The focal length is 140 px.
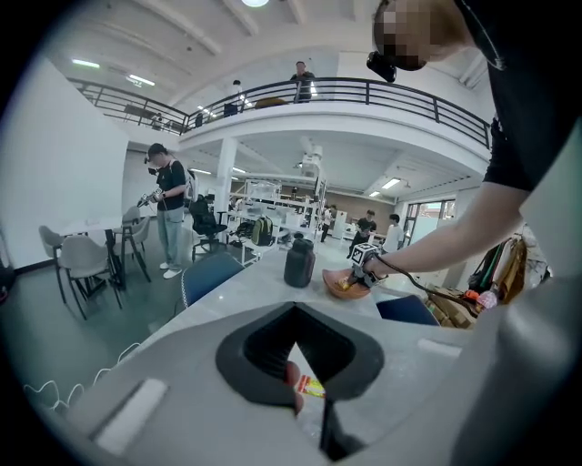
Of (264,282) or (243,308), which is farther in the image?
(264,282)

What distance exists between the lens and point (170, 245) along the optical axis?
1538 mm

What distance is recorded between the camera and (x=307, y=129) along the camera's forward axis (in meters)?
1.798

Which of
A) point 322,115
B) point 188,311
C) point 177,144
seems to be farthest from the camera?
point 177,144

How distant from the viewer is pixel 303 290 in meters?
0.599

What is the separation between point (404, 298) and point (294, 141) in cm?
336.4

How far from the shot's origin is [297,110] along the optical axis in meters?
1.705

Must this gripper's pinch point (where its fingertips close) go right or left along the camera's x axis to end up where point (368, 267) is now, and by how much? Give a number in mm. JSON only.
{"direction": "right", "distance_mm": 266}

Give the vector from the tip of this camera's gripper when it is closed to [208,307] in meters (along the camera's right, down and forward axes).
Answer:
(-0.295, 0.192, 0.289)

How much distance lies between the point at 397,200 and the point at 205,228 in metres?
6.243

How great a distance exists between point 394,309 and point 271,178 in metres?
2.514

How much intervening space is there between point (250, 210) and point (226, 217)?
0.626 metres

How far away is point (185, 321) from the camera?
31.2cm

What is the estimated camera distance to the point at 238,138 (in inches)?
93.54

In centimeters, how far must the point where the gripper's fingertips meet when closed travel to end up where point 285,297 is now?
47.5

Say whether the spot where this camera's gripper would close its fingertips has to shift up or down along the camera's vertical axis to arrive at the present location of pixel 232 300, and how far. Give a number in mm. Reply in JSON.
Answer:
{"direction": "down", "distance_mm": 188}

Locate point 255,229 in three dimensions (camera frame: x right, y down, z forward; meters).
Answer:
(-0.533, -0.087, 1.976)

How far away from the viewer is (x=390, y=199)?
4568 millimetres

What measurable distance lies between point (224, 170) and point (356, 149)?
9.370 feet

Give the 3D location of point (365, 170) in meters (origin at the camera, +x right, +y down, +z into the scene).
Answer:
(2.156, -1.934, 3.584)

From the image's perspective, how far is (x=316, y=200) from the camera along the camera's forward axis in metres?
2.059

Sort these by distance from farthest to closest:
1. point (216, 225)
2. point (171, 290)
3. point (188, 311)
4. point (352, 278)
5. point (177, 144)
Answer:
point (177, 144)
point (216, 225)
point (171, 290)
point (352, 278)
point (188, 311)

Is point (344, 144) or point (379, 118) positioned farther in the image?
point (344, 144)

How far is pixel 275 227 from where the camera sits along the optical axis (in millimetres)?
2132

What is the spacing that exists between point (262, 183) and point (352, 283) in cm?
232.3

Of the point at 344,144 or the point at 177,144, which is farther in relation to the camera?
the point at 177,144

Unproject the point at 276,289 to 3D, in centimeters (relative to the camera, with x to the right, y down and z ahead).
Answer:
(-6.8, 23.8, 57.9)
